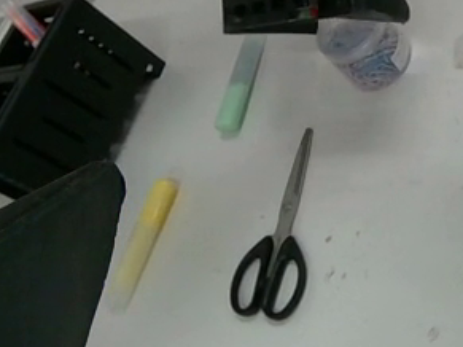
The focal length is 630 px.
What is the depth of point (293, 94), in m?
0.561
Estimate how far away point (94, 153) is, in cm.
63.2
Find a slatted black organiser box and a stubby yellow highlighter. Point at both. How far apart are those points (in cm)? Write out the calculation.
Slatted black organiser box: at (48, 110), depth ≈ 58.8 cm
Stubby yellow highlighter: at (161, 198), depth ≈ 56.4 cm
Difference across the image ≈ 13.7 cm
Depth difference = 58.8 - 56.4 = 2.4 cm
Straight-line distance = √(difference across the image² + depth difference²) = √(13.7² + 2.4²) = 13.9 cm
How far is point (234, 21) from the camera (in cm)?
44.2
